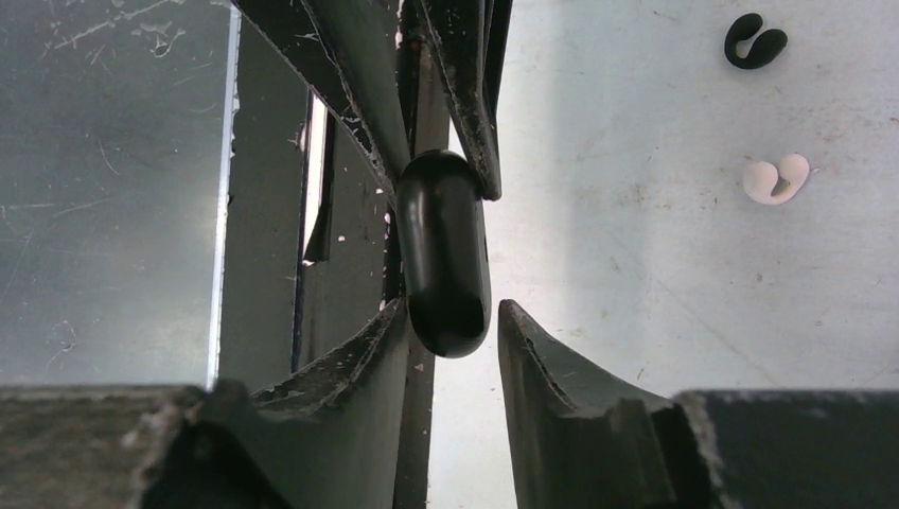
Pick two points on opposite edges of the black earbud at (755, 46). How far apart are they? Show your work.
Actual size ≈ 2.5 cm
Edge pixels: (729, 28), (773, 58)
Size in pixels = √((773 − 729)² + (58 − 28)²) = 53 px
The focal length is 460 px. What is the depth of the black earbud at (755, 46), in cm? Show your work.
Distance from the camera = focal length × actual size / size in pixels = 460 × 2.5 / 53 = 21.7 cm
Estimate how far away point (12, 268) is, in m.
0.37
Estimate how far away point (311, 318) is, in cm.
29.1
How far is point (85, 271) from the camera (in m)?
0.34
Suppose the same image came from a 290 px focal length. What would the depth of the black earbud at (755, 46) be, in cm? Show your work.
Distance from the camera = focal length × actual size / size in pixels = 290 × 2.5 / 53 = 13.7 cm
